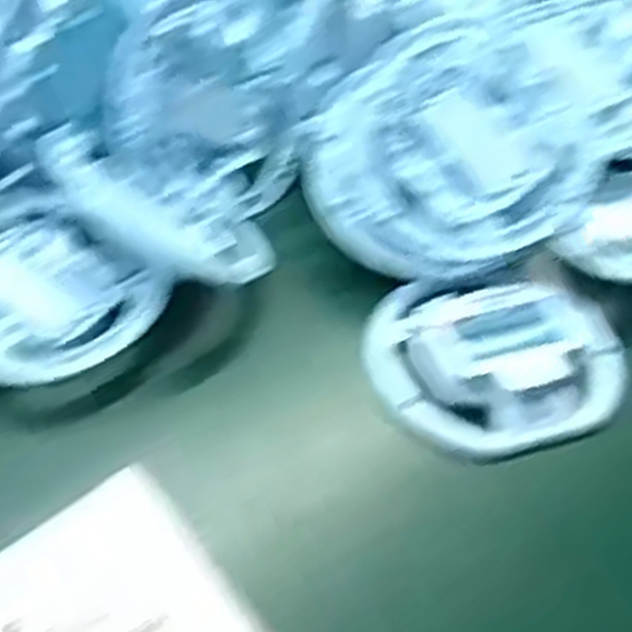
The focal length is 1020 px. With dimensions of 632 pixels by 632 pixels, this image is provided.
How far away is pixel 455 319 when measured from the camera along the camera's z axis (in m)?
0.447

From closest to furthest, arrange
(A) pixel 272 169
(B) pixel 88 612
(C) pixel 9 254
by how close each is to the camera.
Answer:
1. (B) pixel 88 612
2. (C) pixel 9 254
3. (A) pixel 272 169

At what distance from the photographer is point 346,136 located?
46.6 centimetres

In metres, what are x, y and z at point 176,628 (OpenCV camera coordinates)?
(-0.049, 0.109, 0.349)

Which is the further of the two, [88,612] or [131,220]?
[131,220]

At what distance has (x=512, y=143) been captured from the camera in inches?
18.65

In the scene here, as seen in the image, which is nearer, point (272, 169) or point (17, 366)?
point (17, 366)

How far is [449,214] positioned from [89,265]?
159 mm

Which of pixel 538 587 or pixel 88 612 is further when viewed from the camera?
pixel 538 587

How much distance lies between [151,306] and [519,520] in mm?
200

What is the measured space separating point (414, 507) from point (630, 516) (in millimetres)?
100

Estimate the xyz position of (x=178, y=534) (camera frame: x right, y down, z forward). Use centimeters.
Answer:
(-5.0, 7.9, 36.6)

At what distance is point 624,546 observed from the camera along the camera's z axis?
0.477 meters

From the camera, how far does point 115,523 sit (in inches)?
14.17

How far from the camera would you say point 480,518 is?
479 millimetres

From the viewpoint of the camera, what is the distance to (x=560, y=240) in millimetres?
480

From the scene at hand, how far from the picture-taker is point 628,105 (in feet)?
1.780

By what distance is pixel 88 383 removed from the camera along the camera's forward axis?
0.442 meters

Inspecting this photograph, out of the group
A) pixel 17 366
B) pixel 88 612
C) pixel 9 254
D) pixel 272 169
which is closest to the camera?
pixel 88 612

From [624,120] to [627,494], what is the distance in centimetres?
19.1

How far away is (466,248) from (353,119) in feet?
0.253

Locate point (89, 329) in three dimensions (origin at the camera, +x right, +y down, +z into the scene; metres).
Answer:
(-0.095, 0.006, 0.425)

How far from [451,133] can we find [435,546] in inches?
7.43
